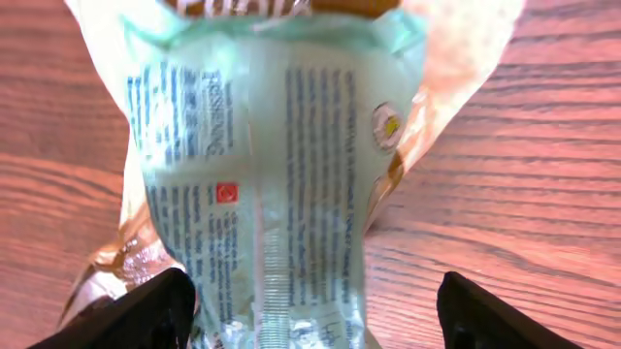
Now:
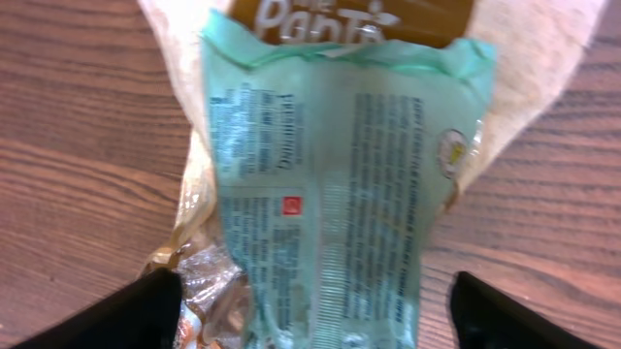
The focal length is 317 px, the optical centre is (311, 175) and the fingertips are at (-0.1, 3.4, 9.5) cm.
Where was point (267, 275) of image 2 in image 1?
[204, 268]
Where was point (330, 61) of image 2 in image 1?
[255, 36]
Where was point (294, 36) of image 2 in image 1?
[218, 11]
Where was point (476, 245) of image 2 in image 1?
[429, 223]
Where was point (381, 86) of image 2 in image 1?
[311, 61]
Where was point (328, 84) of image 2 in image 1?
[255, 61]
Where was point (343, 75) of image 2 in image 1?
[269, 50]
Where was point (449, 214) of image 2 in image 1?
[401, 194]
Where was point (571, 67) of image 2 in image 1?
[504, 40]
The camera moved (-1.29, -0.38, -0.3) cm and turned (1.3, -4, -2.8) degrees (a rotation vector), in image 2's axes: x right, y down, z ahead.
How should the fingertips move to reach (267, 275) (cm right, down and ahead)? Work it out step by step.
Same point in image 1: (204, 268)
Lens distortion: small
Without the rotation = (204, 268) rotated by (-1.3, 4, 2.8) degrees = (223, 269)
Parallax in x = 223 - 267 = -44 px
Pixels from centre = 223 - 311 = -88 px
Depth = (focal length × move right - pixels from centre × move ahead) / parallax = (317 × (-1.29) - (-88) × (-0.3)) / (-44) = (-408.93 - 26.4) / (-44) = -435.33 / (-44) = 9.9 cm
Right of the camera = (x - centre x) × depth / focal length = (267 - 311) × 9.9 / 317 = -1.4 cm
Down from the camera = (y - centre y) × depth / focal length = (275 - 175) × 9.9 / 317 = 3.1 cm
Offset = (right, down, depth) - fingertips = (-1.4, 3.1, 9.9) - (-0.1, 3.4, 9.5) = (-1.3, -0.3, 0.4) cm
Between the fingers? yes
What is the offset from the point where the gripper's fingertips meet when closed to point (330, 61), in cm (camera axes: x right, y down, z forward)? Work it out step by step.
Same point in image 1: (255, 36)
Lens distortion: small
Without the rotation = (255, 36) rotated by (-1.3, 4, 2.8) degrees = (285, 44)
Parallax in x = 285 - 330 = -45 px
Pixels from centre = 285 - 311 = -26 px
Depth = (focal length × move right - pixels from centre × move ahead) / parallax = (317 × (-1.29) - (-26) × (-0.3)) / (-45) = (-408.93 - 7.8) / (-45) = -416.73 / (-45) = 9.3 cm
Right of the camera = (x - centre x) × depth / focal length = (330 - 311) × 9.3 / 317 = 0.6 cm
Down from the camera = (y - centre y) × depth / focal length = (61 - 175) × 9.3 / 317 = -3.3 cm
Offset = (right, down, depth) - fingertips = (0.6, -3.3, 9.3) - (-0.1, 3.4, 9.5) = (0.7, -6.7, -0.2) cm
Between the fingers? no
